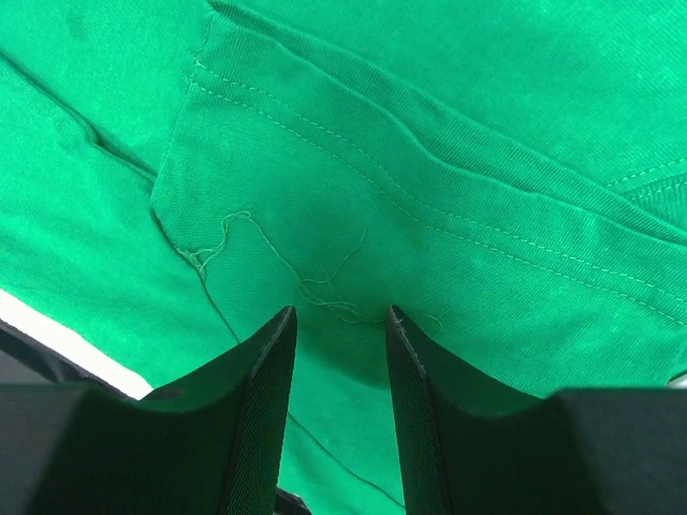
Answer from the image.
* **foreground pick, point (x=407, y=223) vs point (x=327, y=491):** Point (x=407, y=223).
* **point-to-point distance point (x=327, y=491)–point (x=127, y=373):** 112 mm.
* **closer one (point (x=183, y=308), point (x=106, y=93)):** Point (x=106, y=93).
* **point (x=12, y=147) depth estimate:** 161 mm.
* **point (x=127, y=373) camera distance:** 203 mm.
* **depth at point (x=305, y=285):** 153 mm.
